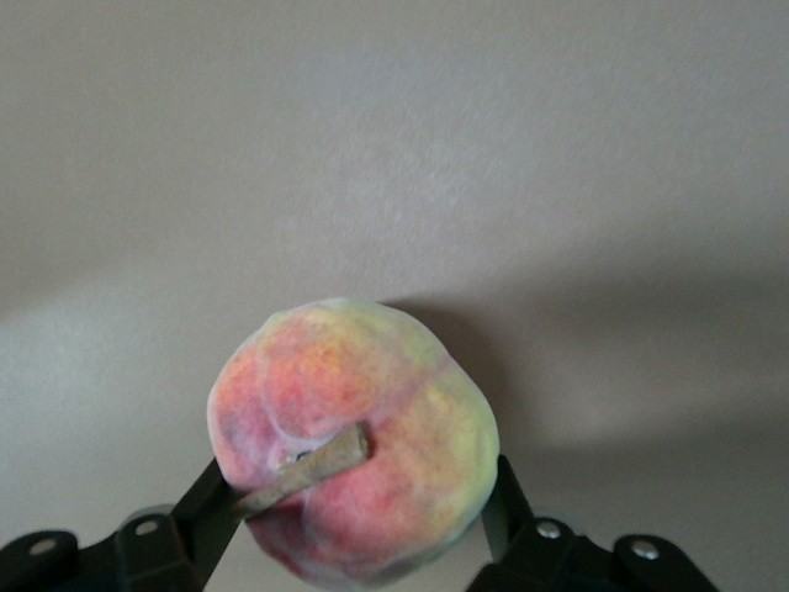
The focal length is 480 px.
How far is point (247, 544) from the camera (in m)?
0.197
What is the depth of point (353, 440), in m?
0.109
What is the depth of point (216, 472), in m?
0.139
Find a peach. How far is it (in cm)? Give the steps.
Pixel: (338, 363)
Endpoints: (290, 309), (418, 566)
Span in the image = √((418 − 290)² + (566 − 309)²) = 287 px
True span ≈ 7.2 cm
Depth = focal length × true span ÷ span in the image = 480 × 7.2 ÷ 287 = 12.0 cm
